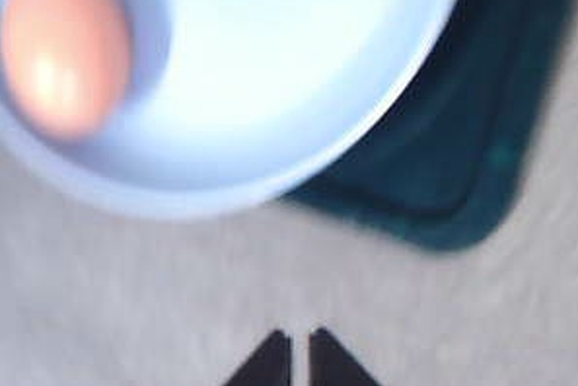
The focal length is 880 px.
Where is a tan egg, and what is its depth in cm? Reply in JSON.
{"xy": [67, 49], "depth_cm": 29.3}
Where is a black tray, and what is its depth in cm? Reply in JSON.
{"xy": [433, 174], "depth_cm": 28.7}
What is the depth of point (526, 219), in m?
0.28
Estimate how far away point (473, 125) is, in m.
0.28
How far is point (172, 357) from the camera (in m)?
0.32
